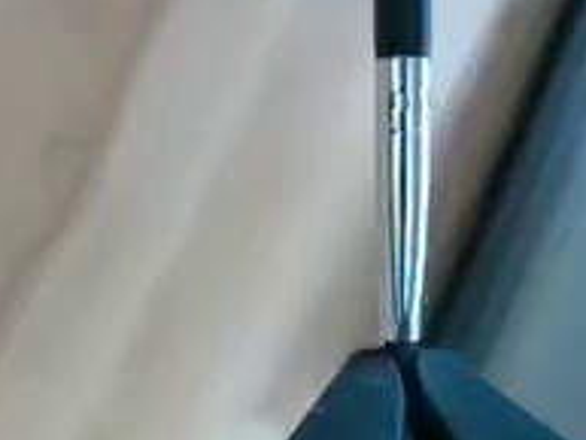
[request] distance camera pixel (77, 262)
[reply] About 24.5 centimeters.
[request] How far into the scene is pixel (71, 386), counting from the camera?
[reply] About 24.9 centimeters.
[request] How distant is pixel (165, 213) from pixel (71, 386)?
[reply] About 5.0 centimeters.
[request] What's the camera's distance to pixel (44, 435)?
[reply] About 24.7 centimeters.
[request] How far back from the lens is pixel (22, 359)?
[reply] About 24.0 centimeters.
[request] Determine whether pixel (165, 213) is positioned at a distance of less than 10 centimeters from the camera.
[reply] No.
